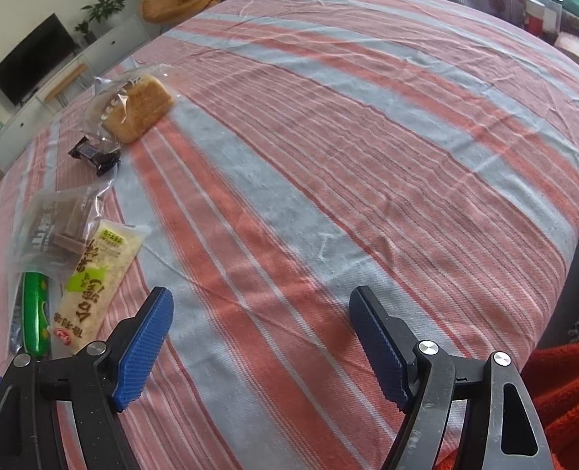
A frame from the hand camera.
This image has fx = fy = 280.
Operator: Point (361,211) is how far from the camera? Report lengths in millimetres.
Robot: About 151 millimeters
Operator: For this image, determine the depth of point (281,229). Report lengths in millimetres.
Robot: About 157 millimeters
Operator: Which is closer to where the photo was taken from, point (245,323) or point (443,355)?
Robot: Point (443,355)
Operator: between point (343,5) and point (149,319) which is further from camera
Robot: Point (343,5)
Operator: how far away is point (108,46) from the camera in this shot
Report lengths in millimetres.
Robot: About 1755 millimeters
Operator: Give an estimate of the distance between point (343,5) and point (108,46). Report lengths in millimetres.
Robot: About 2647 millimeters
